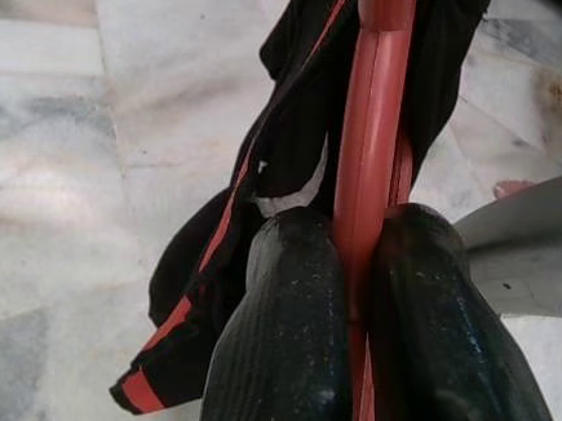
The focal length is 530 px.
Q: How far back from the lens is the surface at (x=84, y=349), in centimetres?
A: around 74.8 centimetres
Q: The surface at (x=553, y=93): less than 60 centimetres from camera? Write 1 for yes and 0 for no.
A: 0
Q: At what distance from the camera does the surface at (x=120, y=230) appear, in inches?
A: around 32.9 inches
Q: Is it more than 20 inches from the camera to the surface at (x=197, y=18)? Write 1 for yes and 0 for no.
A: 1
